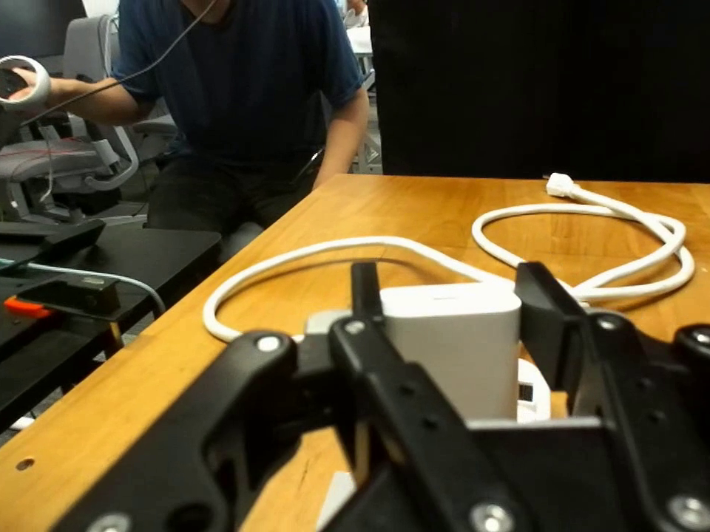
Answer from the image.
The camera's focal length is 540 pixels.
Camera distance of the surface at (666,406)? approximately 8.9 centimeters
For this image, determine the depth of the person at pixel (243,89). approximately 100.1 centimeters
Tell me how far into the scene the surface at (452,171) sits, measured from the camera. approximately 89.1 centimeters
